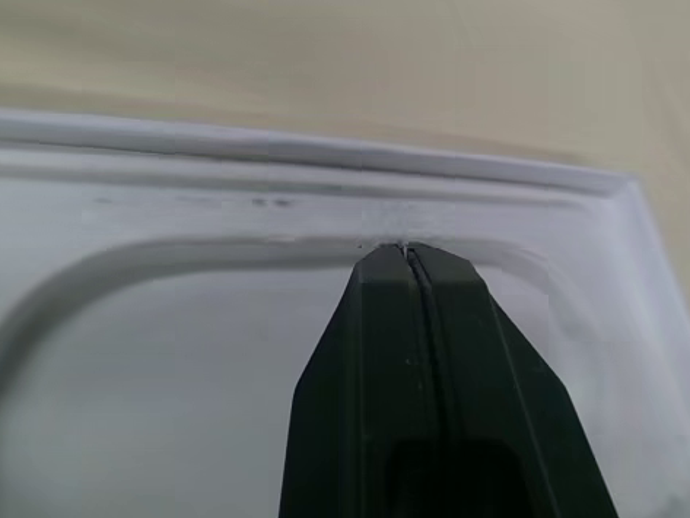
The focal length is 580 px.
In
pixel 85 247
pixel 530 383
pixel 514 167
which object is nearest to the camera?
pixel 530 383

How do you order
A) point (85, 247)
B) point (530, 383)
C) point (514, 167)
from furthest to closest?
point (514, 167), point (85, 247), point (530, 383)

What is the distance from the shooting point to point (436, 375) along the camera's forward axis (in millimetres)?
64

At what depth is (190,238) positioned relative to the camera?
0.322 ft

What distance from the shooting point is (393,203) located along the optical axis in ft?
0.39

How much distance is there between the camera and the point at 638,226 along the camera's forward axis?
6.26 inches

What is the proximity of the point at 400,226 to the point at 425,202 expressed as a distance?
1.2cm

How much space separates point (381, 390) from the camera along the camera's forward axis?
0.06 m

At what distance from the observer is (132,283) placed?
0.307 feet

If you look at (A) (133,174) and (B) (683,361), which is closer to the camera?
(A) (133,174)

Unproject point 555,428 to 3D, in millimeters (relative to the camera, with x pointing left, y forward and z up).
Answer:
(-22, 61, -18)

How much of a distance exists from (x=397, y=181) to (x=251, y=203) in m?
0.03

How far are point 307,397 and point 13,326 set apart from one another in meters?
0.05

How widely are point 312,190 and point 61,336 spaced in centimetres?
4.9

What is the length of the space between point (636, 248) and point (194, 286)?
12.3cm

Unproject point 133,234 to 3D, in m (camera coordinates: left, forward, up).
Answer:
(0.035, 0.095, 0.004)

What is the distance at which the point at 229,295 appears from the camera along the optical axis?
99 millimetres

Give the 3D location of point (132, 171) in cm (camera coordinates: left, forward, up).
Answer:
(3.6, 9.7, 1.5)

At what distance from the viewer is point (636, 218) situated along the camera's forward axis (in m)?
0.16

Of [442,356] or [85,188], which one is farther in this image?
[85,188]

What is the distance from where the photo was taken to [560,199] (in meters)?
0.15

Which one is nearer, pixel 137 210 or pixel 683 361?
pixel 137 210

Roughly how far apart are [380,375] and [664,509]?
0.11 meters
